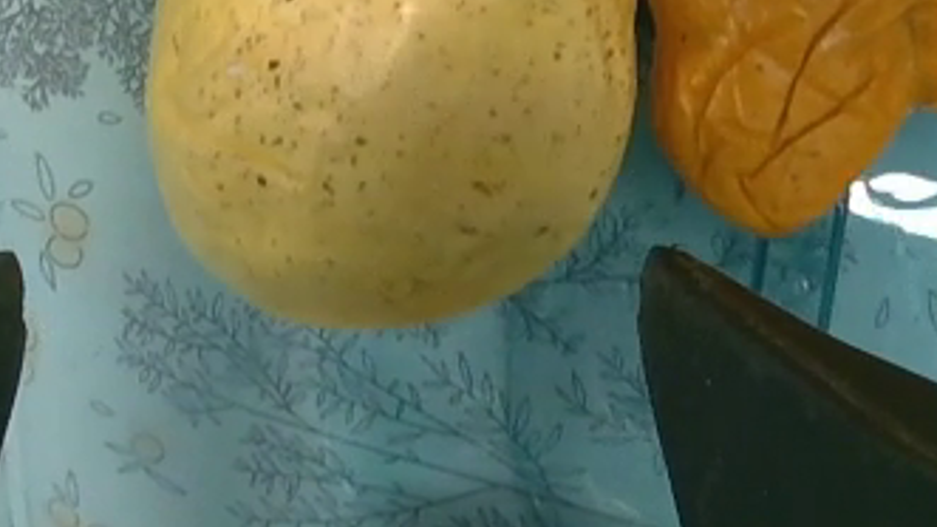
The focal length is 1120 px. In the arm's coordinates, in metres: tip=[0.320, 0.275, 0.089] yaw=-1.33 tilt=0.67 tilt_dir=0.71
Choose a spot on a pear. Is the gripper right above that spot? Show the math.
Pear: at (392, 80)
Going straight down, the gripper lands at: (337, 272)
Gap right in the picture ~ 0.008 m
Gap up in the picture ~ 0.028 m
Picture right, in the arm's axes = (cos(yaw), sin(yaw)) = (cos(-1.33), sin(-1.33)) = (0.238, -0.971)
Picture up, in the arm's axes = (-sin(yaw), cos(yaw)) = (0.971, 0.238)
Move = gap right * picture right + gap up * picture up = 0.008 * (0.238, -0.971) + 0.028 * (0.971, 0.238) = (0.029, -0.001) m
Target = tip + move = (0.320, 0.275) + (0.029, -0.001) = (0.349, 0.274) m
Length of the move = sqrt(0.029**2 + (-0.001)**2) = 0.029 m
Lined up (within 0.02 m)? 0.029 >= 0.02, so no
